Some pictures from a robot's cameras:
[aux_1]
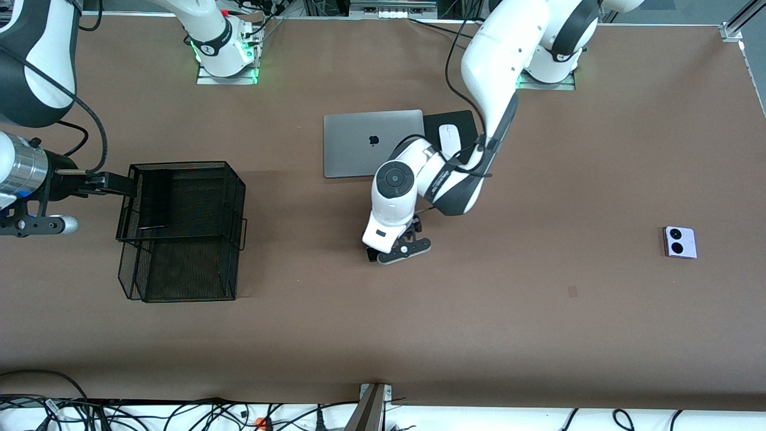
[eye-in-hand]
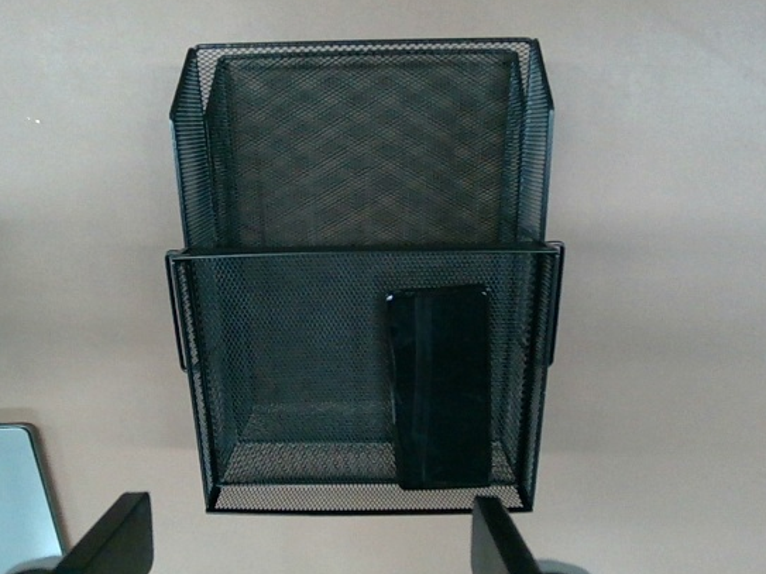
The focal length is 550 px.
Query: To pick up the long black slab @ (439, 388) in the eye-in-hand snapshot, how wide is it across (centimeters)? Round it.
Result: 7 centimeters
